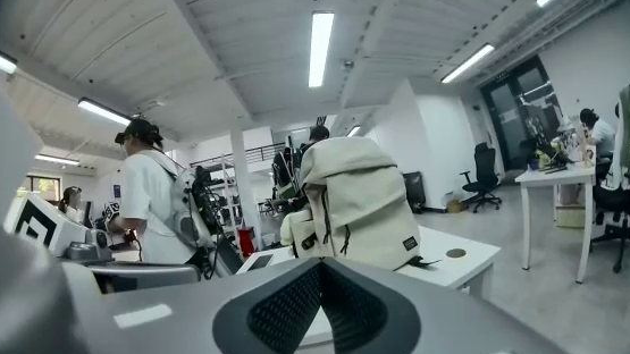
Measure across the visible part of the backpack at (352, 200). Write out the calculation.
Physical span ≈ 31.6 cm
Opposite edges: (305, 194), (408, 207)
Span in pixels = √((408 − 305)² + (207 − 194)²) = 104 px
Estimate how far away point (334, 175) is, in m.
0.437
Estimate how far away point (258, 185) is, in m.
4.017
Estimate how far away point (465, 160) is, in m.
2.953
